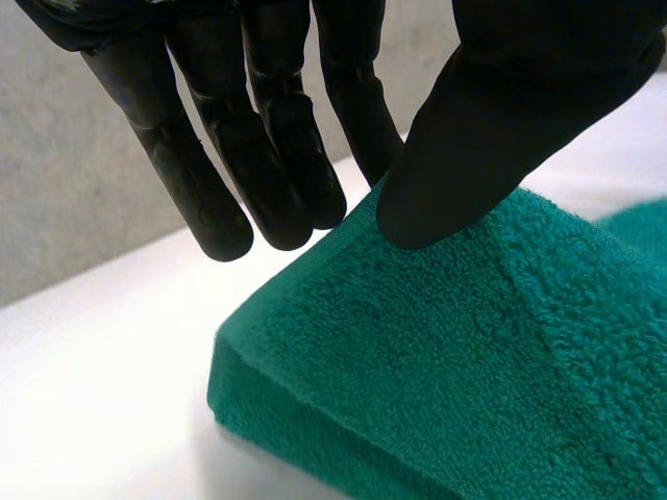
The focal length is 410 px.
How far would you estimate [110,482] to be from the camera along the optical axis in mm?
235

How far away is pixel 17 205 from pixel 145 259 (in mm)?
180

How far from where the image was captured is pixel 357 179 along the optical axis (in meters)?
0.620

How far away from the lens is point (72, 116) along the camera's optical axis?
0.548 m

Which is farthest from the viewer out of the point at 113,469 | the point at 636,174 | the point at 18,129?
the point at 18,129

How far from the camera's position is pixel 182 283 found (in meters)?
0.467

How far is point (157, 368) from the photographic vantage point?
1.082 feet

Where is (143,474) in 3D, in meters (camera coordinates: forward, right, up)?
(0.235, -0.111, -0.128)

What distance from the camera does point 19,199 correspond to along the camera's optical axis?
1.795ft

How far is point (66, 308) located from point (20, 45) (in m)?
0.332

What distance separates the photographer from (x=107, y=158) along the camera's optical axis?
0.582 meters

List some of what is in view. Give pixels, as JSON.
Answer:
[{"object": "towel", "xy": [470, 355]}]

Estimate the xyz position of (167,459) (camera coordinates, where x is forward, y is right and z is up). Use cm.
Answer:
(24.0, -9.9, -12.2)

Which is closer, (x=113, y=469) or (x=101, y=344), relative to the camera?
(x=113, y=469)

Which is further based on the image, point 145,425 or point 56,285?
point 56,285

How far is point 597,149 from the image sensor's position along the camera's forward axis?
45.6cm

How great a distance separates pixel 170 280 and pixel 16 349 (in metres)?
0.170

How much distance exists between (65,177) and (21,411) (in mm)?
358
